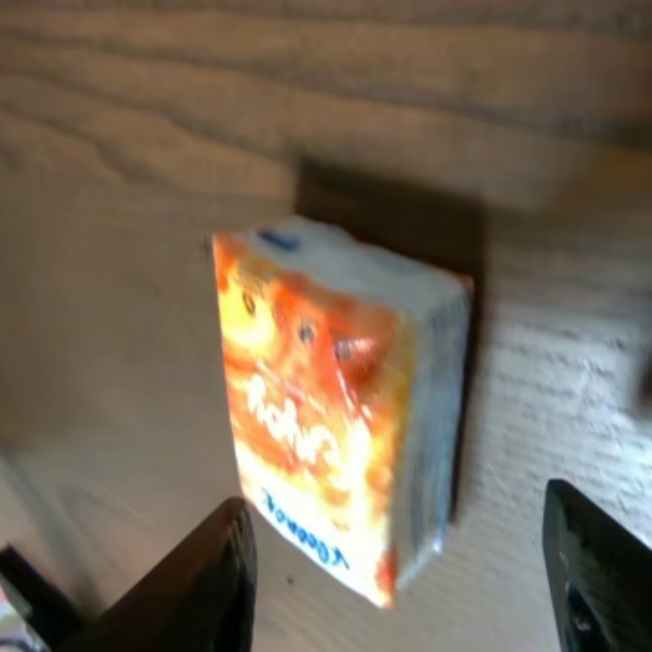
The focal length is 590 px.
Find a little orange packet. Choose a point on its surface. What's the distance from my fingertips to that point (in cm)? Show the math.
Where the fingertips would meet: at (381, 539), depth ≈ 9.5 cm
Little orange packet: at (341, 316), depth ≈ 10.3 cm
Forward = object depth - fingertip depth = 10.3 - 9.5 = 0.8 cm
Right of the fingertips ≈ -0.7 cm
Down from the fingertips ≈ -3.6 cm
Distance = √(forward² + right² + down²) = √(0.8² + (-0.7)² + (-3.6)²) = 3.8 cm
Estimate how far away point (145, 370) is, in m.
0.220
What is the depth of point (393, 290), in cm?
10.8
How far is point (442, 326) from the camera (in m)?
0.108
